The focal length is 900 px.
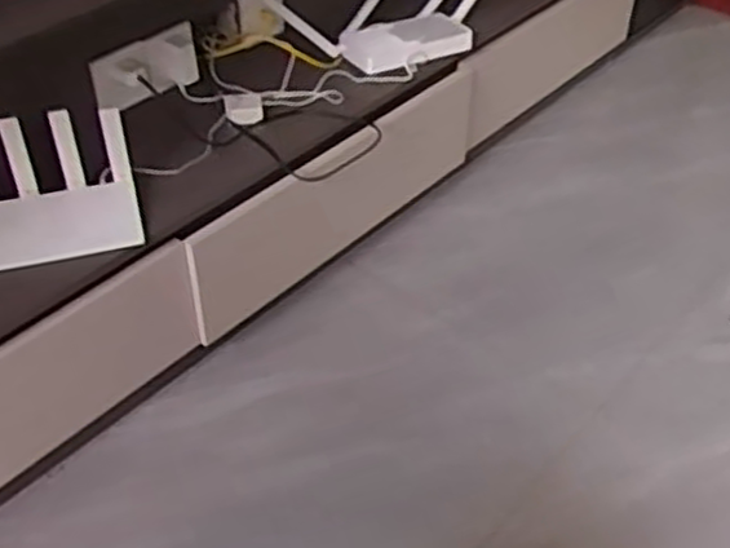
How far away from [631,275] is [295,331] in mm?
602

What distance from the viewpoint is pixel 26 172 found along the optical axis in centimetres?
116.6

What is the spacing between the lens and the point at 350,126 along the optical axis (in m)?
1.405

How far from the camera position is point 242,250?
129.4 centimetres

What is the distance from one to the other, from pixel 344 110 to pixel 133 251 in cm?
43.2

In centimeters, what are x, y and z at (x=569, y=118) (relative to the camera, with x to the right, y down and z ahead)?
(45.1, -34.4, 198.2)

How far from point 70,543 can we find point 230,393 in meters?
0.320

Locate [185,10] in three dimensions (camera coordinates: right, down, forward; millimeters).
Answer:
(-254, -371, 1269)

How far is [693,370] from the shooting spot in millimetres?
1395

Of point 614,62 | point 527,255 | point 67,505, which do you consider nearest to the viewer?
point 67,505

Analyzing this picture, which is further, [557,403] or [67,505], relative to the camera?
[557,403]

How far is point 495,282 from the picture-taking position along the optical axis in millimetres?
1574

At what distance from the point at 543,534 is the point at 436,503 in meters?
0.142

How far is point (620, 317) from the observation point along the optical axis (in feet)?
4.889

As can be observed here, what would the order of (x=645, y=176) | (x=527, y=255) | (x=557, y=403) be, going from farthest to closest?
(x=645, y=176) > (x=527, y=255) > (x=557, y=403)

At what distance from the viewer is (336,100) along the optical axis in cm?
141.4

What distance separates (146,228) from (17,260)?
16.7 centimetres

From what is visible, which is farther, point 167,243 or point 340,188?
point 340,188

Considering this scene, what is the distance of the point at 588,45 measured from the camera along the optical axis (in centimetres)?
190.4

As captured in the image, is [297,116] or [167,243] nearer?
[167,243]

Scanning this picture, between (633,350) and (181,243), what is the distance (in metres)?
0.729

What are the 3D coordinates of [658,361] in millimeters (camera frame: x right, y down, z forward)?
(463, 138, 1416)

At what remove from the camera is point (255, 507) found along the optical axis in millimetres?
1183
